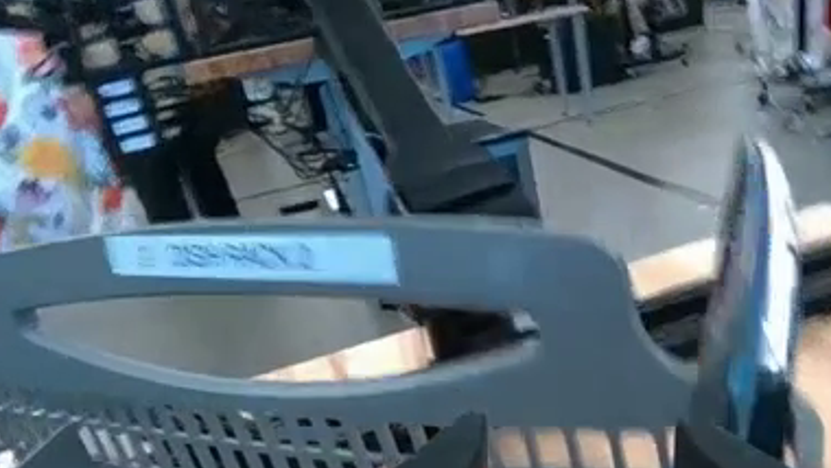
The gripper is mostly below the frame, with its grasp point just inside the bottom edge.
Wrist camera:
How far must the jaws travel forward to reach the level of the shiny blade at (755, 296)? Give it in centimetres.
~2.7 cm
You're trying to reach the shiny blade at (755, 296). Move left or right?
right
